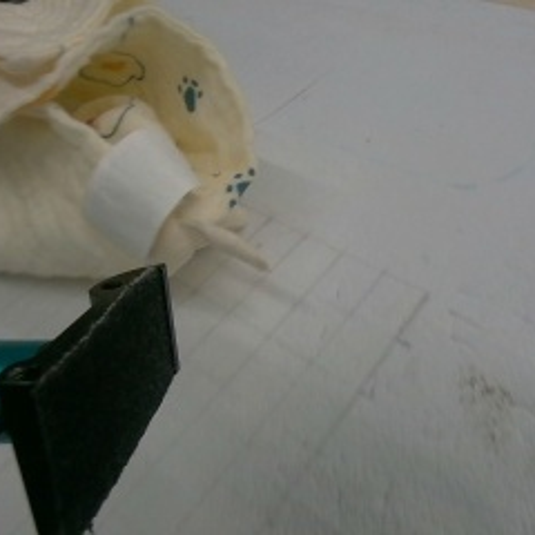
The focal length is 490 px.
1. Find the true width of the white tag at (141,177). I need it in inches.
Approximately 1.1 inches.
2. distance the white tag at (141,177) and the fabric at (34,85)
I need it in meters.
Somewhere around 0.043 meters.
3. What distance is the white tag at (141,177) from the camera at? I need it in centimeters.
16.4 centimeters from the camera.
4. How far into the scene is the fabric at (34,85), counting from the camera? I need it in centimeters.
Depth: 15.5 centimeters.
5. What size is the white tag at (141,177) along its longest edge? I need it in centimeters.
3.9 centimeters or so.
